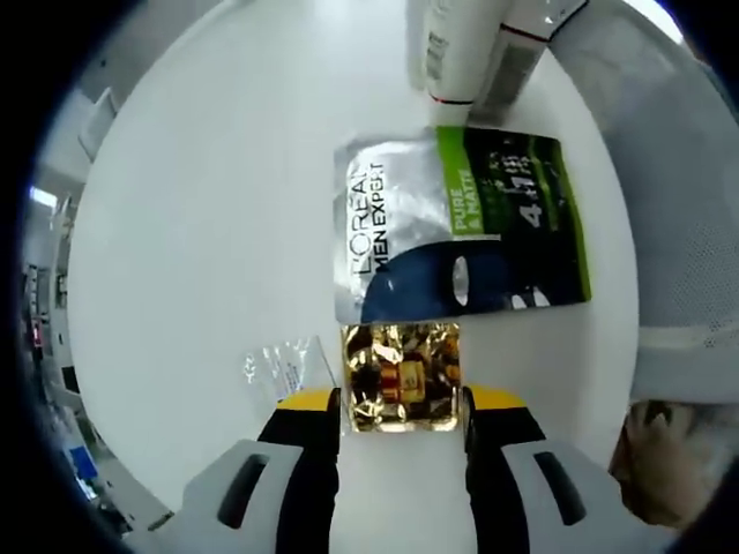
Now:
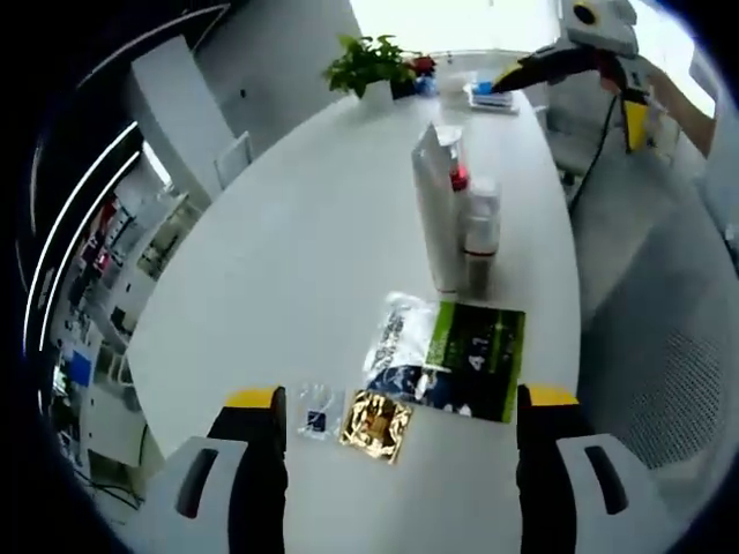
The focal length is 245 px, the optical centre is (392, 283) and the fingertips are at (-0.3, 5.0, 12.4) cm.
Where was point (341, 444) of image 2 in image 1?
[359, 433]
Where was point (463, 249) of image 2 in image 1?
[503, 24]
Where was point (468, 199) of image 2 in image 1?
out of view
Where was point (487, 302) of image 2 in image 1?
[504, 124]
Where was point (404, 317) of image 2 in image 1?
[380, 166]
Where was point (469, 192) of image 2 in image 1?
out of view
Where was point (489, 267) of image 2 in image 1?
[530, 62]
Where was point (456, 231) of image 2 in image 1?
out of view
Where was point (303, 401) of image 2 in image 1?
[258, 386]
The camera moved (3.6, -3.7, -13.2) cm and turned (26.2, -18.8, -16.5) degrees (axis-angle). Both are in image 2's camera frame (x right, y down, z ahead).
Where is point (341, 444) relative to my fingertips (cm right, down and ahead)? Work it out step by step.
In image 1: (359, 433)
Lens distortion: too large to triangulate
Depth ≈ 21.2 cm
Right of the camera ≈ -5.4 cm
Down from the camera ≈ 16.9 cm
Offset = (right, down, depth) - fingertips = (-5.4, 16.9, 21.2) - (-0.3, 5.0, 12.4) = (-5.1, 11.9, 8.8) cm
If I closed now, would that point be between the fingertips? no
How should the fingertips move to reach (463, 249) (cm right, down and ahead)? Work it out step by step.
In image 1: (503, 24)
Lens distortion: too large to triangulate
Depth ≈ 20.2 cm
Right of the camera ≈ 6.0 cm
Down from the camera ≈ -2.9 cm
Offset = (right, down, depth) - fingertips = (6.0, -2.9, 20.2) - (-0.3, 5.0, 12.4) = (6.3, -7.9, 7.8) cm
If I closed now, would that point be between the fingertips? no
